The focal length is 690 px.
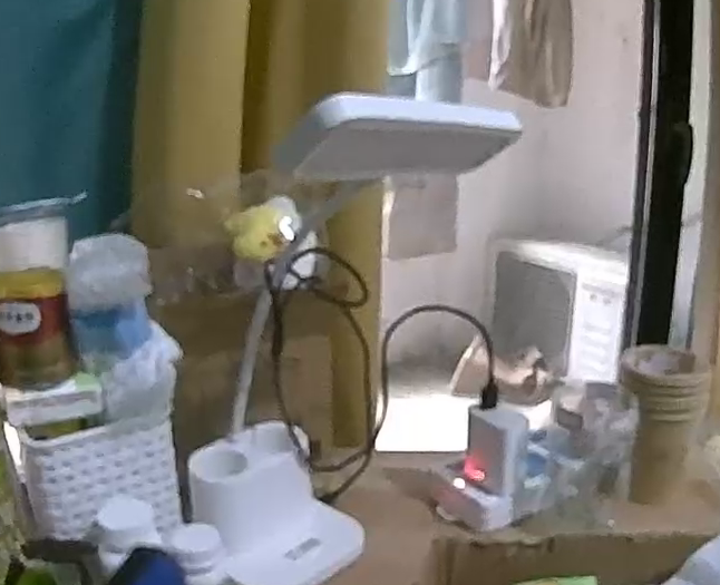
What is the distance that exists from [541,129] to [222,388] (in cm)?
201.2

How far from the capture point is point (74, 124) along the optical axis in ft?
1.956

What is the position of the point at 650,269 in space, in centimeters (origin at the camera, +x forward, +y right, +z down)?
(133.1, 59.8, -5.7)

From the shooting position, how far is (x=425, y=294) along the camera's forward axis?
2677 mm

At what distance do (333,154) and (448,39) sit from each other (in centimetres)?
141.3

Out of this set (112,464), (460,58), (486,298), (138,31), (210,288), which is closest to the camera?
(112,464)

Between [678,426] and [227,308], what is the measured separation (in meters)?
0.338

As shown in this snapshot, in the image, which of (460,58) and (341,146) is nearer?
(341,146)

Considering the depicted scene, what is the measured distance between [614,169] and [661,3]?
978 millimetres

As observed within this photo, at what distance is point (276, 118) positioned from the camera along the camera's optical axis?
62.6 cm

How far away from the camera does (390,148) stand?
29.4 centimetres

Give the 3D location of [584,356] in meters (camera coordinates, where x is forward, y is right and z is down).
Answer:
(2.416, 0.824, 0.228)

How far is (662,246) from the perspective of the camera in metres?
1.318

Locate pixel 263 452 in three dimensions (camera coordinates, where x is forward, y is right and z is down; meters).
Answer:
(0.450, -0.067, 0.106)

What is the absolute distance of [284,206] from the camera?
549 millimetres

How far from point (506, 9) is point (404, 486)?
1.525 meters

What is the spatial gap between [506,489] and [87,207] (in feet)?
1.467

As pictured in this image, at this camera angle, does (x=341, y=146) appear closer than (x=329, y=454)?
Yes

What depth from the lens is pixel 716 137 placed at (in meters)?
1.056

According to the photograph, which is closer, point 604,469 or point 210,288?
point 604,469

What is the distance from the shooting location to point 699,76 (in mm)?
1236

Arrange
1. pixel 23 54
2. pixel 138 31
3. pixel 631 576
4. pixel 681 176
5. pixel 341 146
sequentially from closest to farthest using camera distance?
pixel 341 146 < pixel 631 576 < pixel 23 54 < pixel 138 31 < pixel 681 176

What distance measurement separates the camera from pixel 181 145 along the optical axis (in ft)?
1.854
